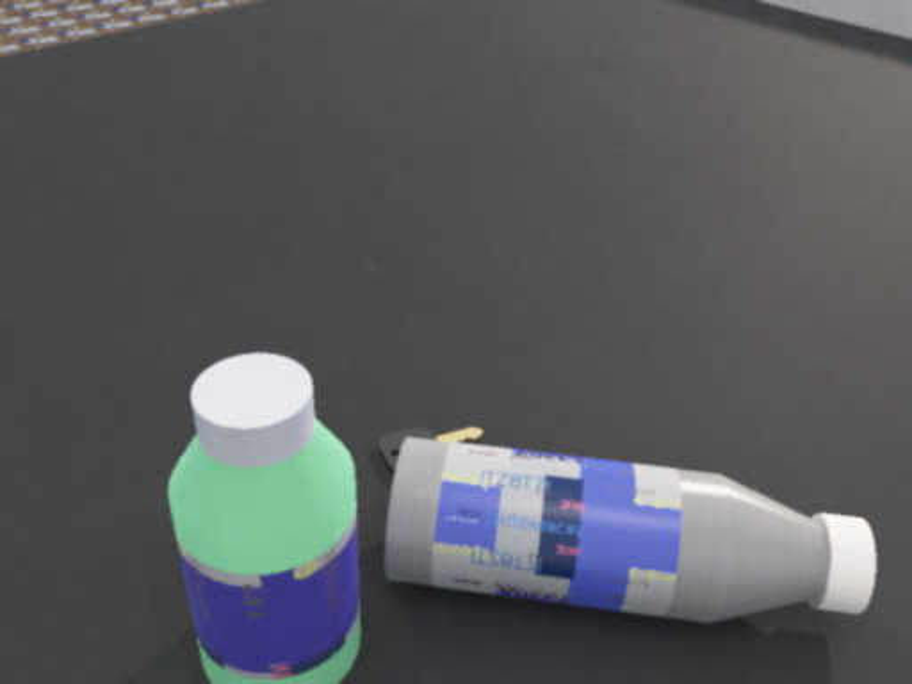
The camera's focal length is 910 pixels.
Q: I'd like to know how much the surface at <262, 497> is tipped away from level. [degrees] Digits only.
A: 59
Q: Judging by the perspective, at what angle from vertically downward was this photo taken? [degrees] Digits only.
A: 54
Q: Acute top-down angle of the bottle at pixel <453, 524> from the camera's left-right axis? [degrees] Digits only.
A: 8
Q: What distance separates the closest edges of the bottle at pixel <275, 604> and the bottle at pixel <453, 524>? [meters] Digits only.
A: 0.009
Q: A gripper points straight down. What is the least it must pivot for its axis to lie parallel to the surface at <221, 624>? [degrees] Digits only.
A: 0
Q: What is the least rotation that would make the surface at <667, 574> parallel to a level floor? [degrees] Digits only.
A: 68
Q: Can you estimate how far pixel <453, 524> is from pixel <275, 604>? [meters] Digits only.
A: 0.062
